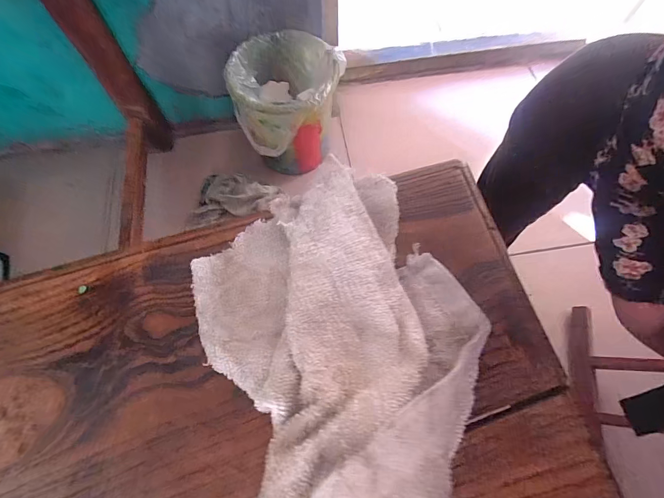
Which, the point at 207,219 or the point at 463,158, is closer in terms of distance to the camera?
the point at 207,219

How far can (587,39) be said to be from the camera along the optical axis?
1075 millimetres

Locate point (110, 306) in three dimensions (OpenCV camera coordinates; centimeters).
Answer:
(-15.0, 3.9, 23.1)

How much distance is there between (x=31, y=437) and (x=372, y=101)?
1.15 metres

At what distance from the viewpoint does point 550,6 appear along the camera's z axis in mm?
1165

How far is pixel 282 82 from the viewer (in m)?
0.87

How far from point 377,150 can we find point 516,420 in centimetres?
115.6

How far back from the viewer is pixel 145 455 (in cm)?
19.8

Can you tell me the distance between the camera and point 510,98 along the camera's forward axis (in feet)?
3.88

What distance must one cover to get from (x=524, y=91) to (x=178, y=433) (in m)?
1.38

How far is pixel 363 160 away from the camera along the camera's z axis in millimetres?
1268

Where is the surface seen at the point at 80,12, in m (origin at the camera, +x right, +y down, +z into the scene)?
(-0.465, -0.437, 0.627)

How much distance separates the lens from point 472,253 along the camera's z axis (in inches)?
9.86

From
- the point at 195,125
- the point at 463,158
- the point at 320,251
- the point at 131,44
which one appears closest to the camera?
the point at 320,251

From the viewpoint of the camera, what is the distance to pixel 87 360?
0.22 m

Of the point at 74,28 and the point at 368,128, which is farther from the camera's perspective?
the point at 368,128

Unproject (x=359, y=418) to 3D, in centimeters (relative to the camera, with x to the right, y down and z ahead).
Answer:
(1.3, 8.1, 16.3)

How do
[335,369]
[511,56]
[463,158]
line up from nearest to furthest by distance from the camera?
[335,369] → [511,56] → [463,158]

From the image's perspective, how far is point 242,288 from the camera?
230 millimetres

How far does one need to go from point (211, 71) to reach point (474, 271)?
867 millimetres

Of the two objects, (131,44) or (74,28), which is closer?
(74,28)

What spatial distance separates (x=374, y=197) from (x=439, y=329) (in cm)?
10.3

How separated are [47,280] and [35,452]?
0.357ft
